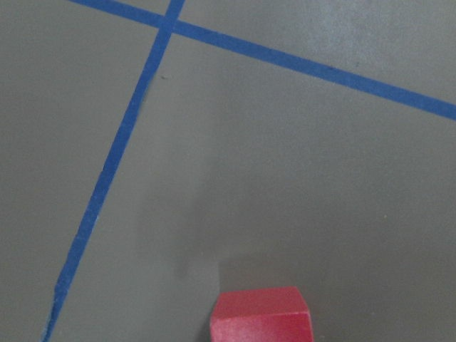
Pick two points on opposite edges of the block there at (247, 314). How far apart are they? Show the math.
Actual span ≈ 4.9 cm
Opposite edges: (212, 314), (309, 314)
Span in the image = 309 − 212 = 97 px
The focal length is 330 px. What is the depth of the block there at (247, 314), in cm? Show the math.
Distance from the camera = focal length × actual span ÷ span in the image = 330 × 4.9 ÷ 97 = 16.7 cm
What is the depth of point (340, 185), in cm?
20.2
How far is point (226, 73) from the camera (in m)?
0.211
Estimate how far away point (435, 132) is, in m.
0.202
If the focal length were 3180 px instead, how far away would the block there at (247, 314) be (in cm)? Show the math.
Distance from the camera = focal length × actual span ÷ span in the image = 3180 × 4.9 ÷ 97 = 160.6 cm
